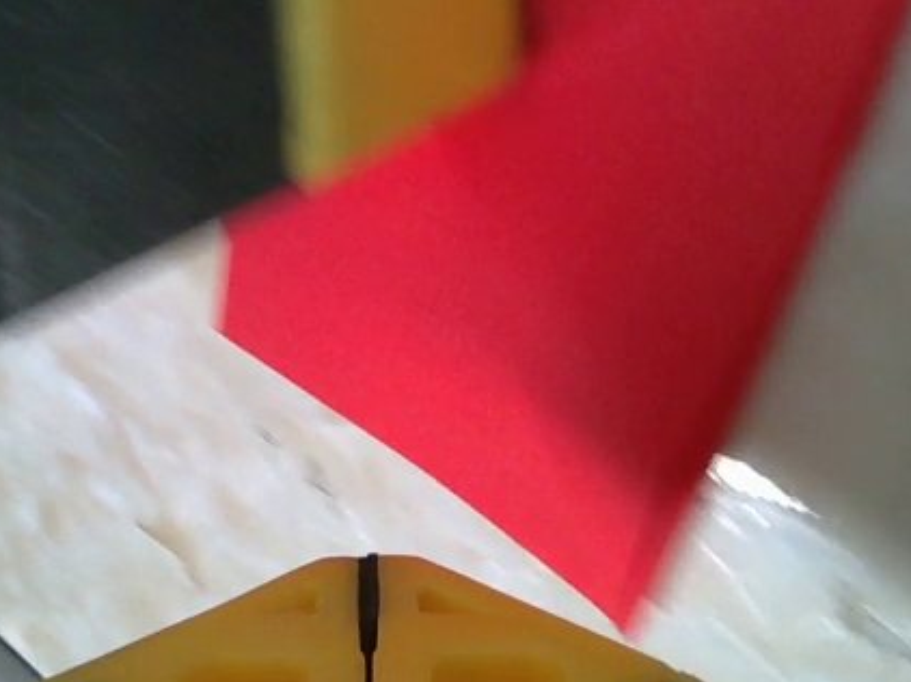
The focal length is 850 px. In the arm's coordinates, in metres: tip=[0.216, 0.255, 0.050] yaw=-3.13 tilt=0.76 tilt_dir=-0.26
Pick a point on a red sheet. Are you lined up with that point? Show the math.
Red sheet: pixel (536, 298)
Going straight down, the gripper lands at: (563, 470)
Gap right in the image ≈ -0.006 m
Gap up in the image ≈ 0.025 m
Image right, in the arm's axes = (cos(yaw), sin(yaw)) = (cos(-3.13), sin(-3.13)) = (-1.000, -0.012)
Image up, in the arm's axes = (-sin(yaw), cos(yaw)) = (0.012, -1.000)
Move = gap right × image right + gap up × image up = -0.006 × (-1.000, -0.012) + 0.025 × (0.012, -1.000) = (0.006, -0.025) m
New position = tip + move = (0.216, 0.255) + (0.006, -0.025) = (0.222, 0.230) m
Length of the move = √(0.006² + (-0.025)²) = 0.026 m
Lined up (within 0.02 m)? 0.026 ≥ 0.02, so no
